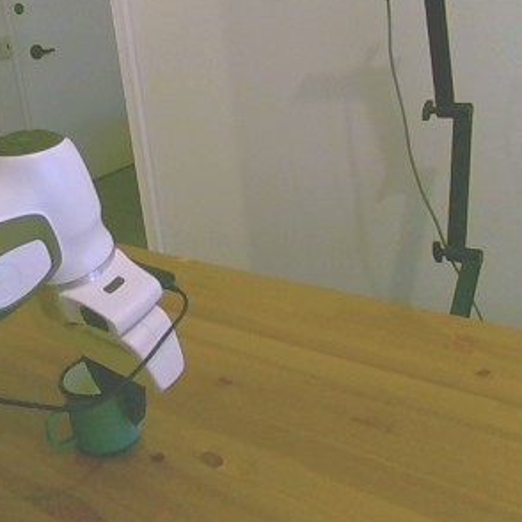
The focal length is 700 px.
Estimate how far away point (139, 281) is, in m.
0.640
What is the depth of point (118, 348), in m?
0.663
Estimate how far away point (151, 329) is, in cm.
63.1
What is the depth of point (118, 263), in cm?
65.8
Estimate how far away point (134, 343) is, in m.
0.620
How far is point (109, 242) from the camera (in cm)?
65.5
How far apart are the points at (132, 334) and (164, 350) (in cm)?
3.7
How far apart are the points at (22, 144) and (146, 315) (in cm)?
19.1
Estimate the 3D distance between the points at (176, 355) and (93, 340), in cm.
9.2
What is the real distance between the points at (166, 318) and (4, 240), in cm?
17.3
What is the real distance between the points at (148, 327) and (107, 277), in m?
0.059
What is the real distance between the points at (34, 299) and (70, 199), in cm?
18.1
